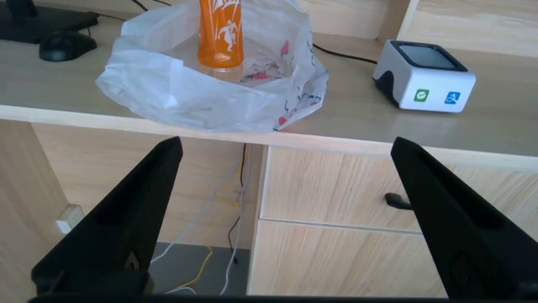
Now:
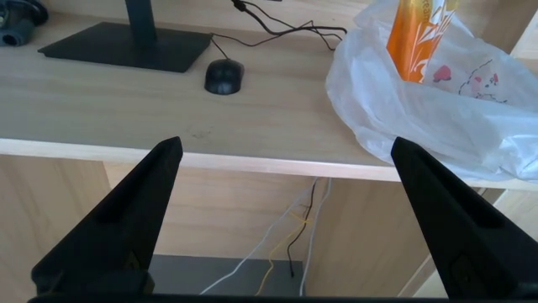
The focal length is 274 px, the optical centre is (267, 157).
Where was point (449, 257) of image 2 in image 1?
on the gripper
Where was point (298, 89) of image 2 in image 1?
hidden
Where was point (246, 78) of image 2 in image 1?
[95, 51]
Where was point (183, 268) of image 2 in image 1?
hidden
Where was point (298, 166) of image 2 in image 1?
[61, 115]
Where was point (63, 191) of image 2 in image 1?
out of view
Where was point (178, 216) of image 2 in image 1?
hidden
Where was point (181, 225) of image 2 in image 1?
hidden
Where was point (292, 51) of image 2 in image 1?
hidden
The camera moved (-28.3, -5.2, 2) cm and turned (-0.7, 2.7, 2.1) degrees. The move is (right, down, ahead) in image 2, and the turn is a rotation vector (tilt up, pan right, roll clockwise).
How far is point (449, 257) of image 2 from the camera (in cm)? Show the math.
Match in image 1: it moves with the camera, so can't triangulate
Depth: about 8.7 cm
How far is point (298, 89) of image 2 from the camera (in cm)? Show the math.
Match in image 1: hidden, so can't triangulate
Depth: about 40.5 cm
